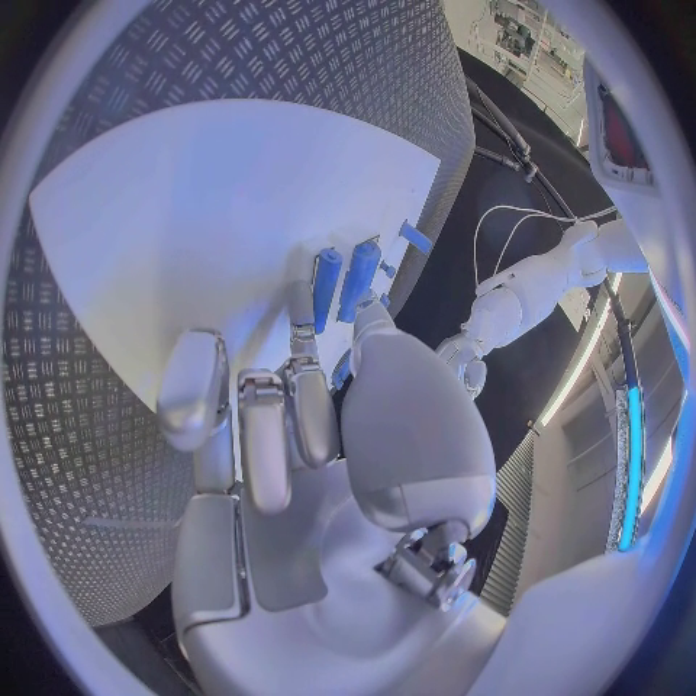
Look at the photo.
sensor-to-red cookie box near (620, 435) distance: Red cookie box not visible.
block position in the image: (360, 277)
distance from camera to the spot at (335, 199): 11.4 centimeters.
